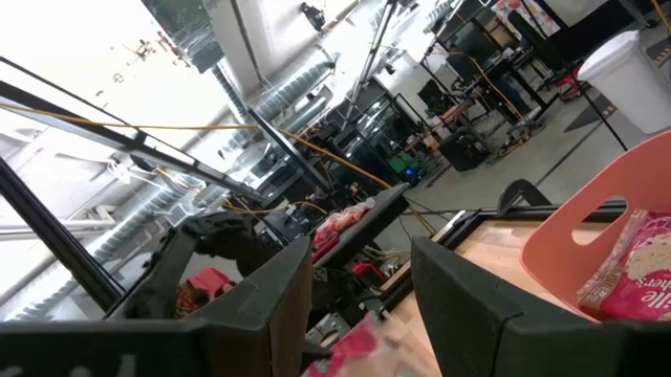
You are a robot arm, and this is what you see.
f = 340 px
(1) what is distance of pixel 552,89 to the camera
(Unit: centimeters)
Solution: 397.7 cm
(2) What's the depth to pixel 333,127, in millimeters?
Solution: 4926 mm
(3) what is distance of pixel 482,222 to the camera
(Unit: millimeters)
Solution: 779 mm
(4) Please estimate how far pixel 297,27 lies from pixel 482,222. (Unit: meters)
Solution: 4.099 m
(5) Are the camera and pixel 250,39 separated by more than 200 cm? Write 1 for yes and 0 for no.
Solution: 1
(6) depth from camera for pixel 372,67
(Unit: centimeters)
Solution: 505.6 cm
